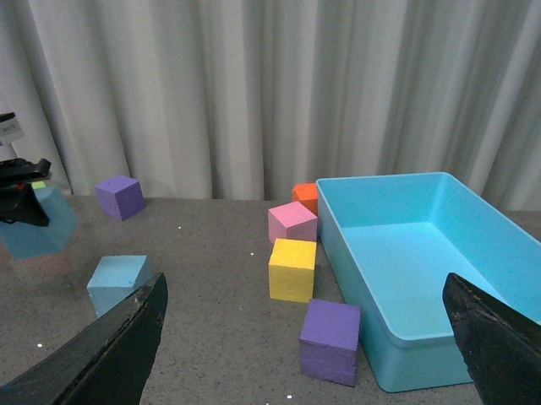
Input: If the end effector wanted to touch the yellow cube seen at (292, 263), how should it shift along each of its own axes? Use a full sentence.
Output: In gripper coordinates, the offset from the fingertips to the yellow cube seen at (292, 263) is 1in right, 8in down and 10in forward.
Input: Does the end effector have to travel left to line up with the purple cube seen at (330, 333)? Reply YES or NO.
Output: NO
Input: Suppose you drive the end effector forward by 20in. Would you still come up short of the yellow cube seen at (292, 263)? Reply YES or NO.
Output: NO
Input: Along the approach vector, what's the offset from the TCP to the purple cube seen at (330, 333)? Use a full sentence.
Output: Looking down the gripper's axis, the fingertips are behind the purple cube seen at (330, 333) by 6in.
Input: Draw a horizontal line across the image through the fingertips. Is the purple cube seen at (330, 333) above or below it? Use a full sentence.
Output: The purple cube seen at (330, 333) appears below the fingertips in the image.
